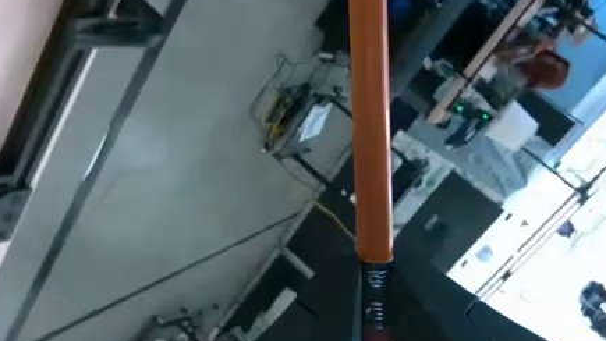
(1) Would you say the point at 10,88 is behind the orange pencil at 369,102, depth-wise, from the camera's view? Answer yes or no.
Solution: Yes.
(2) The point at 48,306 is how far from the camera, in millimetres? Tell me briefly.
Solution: The z-distance from the camera to the point at 48,306 is 2246 millimetres.
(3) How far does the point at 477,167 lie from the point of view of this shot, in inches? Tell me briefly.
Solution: The point at 477,167 appears at a camera distance of 128.8 inches.
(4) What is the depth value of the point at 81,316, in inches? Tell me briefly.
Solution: The distance from the camera to the point at 81,316 is 100.9 inches.
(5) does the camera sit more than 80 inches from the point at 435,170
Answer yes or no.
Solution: Yes.
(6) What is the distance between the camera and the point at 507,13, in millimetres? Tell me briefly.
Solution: The point at 507,13 sits 2468 millimetres from the camera.
